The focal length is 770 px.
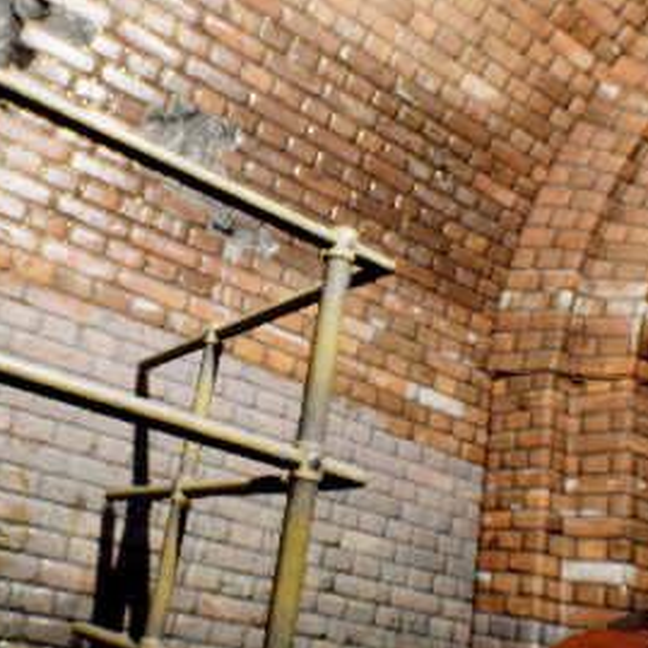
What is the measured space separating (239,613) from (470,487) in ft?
4.55

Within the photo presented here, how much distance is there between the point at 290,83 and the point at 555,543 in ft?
7.61

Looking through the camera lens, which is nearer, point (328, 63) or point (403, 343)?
point (328, 63)

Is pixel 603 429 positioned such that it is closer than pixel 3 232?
No

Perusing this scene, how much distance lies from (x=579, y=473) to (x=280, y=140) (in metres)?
2.00

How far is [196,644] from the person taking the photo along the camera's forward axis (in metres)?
2.81

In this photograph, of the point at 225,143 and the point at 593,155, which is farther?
the point at 593,155

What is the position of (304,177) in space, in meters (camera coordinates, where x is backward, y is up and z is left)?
(-3.45, 0.65, 0.10)

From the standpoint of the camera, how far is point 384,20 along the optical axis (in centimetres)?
349

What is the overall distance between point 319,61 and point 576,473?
2.17m

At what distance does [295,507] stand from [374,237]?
2.28 meters

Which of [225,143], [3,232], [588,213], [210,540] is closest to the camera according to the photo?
[3,232]

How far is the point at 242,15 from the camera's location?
3.20 meters

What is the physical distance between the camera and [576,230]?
388cm

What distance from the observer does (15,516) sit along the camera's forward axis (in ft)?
8.23

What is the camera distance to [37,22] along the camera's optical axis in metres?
2.80

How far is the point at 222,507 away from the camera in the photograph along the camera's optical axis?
2.99m

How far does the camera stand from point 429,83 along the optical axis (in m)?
3.69

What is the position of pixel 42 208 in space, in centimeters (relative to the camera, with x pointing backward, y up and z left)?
(-276, 43, 105)

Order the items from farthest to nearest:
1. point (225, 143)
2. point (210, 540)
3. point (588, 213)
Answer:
point (588, 213), point (225, 143), point (210, 540)

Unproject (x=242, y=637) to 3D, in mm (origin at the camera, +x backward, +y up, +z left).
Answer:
(-2926, -1211, 326)

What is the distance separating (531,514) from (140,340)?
74.8 inches

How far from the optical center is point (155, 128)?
3057 millimetres
